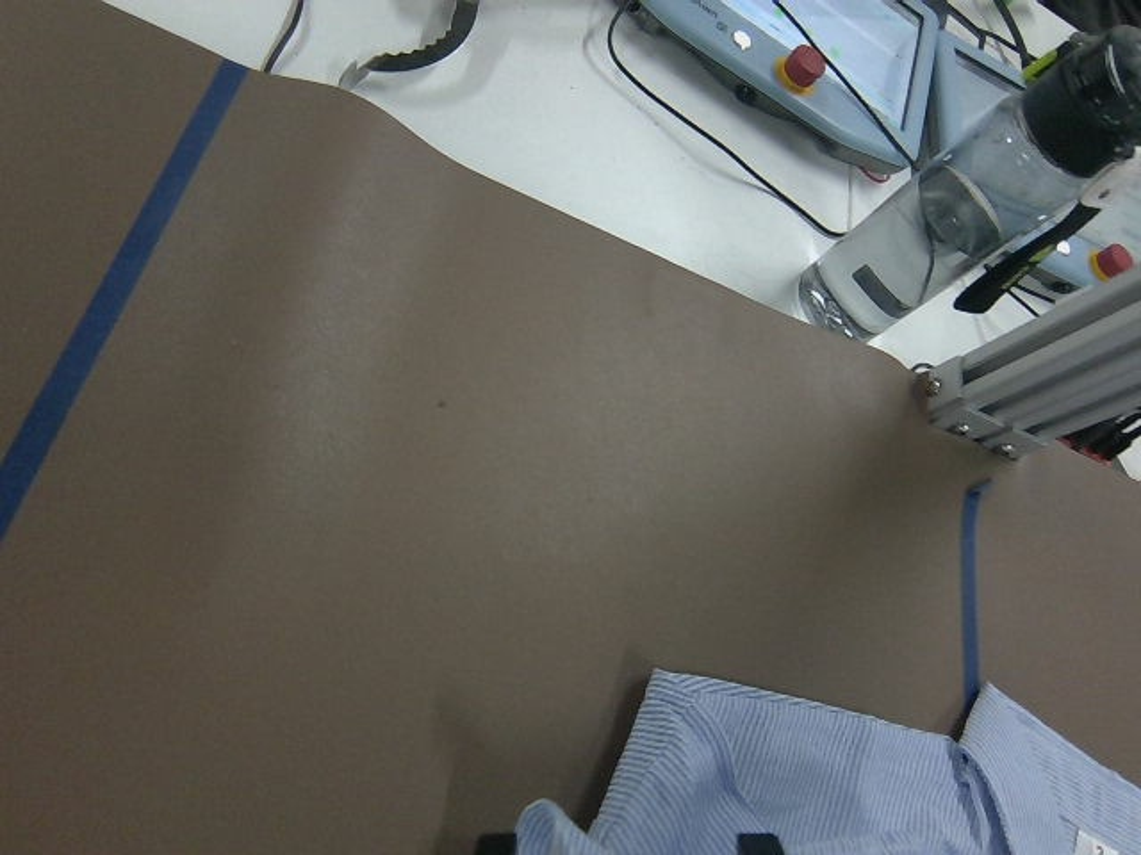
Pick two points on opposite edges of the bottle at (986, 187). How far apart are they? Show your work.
True size ≈ 6.4 cm
Edges: (953, 148), (1026, 234)
Size in pixels = sqrt((1026 - 953)^2 + (234 - 148)^2) = 113 px
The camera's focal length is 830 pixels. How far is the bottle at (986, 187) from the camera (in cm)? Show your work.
Depth = focal length * true size / size in pixels = 830 * 6.4 / 113 = 47.0 cm
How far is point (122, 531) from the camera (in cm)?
25.8
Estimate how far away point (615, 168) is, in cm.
55.9
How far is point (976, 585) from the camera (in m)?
0.411
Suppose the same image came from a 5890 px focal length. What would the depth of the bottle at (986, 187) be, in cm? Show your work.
Depth = focal length * true size / size in pixels = 5890 * 6.4 / 113 = 333.6 cm
